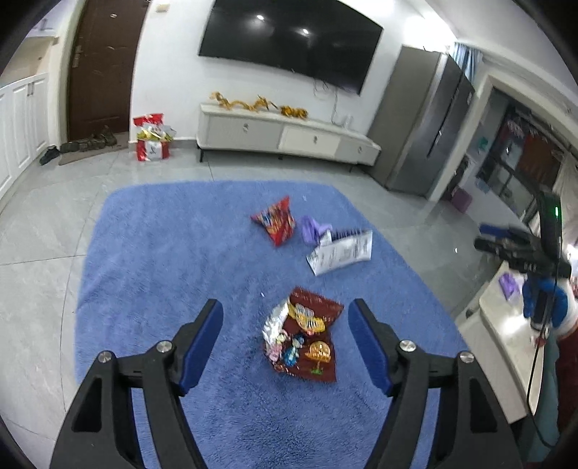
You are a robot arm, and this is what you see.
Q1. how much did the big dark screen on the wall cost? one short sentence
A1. i can't tell its price from the photo.

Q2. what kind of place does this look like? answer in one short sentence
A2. it looks like a room inside a home.

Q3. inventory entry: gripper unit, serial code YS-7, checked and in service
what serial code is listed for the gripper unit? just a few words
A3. serial code YS-7

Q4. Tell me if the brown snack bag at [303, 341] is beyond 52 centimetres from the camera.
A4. nope

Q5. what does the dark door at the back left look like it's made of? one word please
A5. wood

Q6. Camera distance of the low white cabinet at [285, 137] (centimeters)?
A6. 167.6

